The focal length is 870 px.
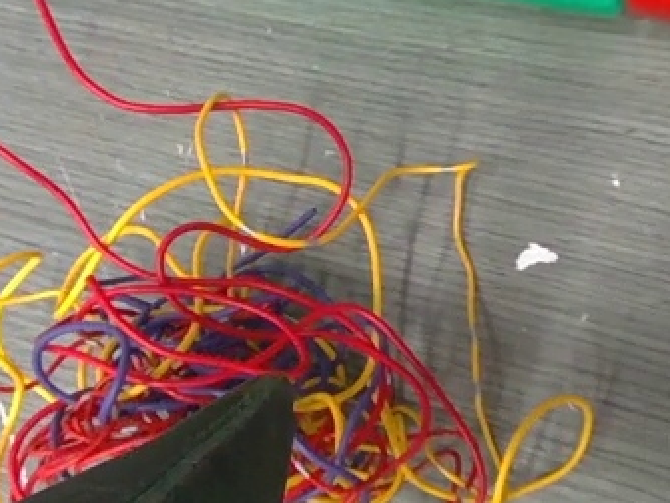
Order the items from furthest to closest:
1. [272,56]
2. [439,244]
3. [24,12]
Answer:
1. [24,12]
2. [272,56]
3. [439,244]

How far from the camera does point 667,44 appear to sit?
20.0 centimetres

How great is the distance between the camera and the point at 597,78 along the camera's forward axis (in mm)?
207

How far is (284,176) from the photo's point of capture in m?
0.24

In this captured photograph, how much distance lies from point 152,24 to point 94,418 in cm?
11.8

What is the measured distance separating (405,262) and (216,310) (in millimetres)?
49

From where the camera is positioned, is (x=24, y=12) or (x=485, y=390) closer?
(x=485, y=390)

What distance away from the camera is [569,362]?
20.9 cm

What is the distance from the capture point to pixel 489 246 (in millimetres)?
218

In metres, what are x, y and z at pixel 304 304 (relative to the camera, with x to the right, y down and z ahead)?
(-0.007, 0.013, 0.218)

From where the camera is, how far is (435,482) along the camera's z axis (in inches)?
8.78

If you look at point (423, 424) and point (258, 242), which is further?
point (258, 242)

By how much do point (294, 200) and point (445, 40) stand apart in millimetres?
59

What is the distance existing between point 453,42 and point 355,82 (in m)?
0.03

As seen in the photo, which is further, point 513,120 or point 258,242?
point 258,242

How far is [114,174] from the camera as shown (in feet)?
0.88

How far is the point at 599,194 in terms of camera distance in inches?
8.12

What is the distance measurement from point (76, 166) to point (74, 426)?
0.309 feet

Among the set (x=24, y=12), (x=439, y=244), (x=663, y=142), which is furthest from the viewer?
(x=24, y=12)

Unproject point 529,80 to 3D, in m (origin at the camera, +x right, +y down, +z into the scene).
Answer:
(0.049, -0.043, 0.215)

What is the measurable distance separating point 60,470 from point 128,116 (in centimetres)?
10.7

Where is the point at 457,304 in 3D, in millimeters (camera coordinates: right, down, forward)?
(32, 14, 222)

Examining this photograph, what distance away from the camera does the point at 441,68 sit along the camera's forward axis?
0.738 feet
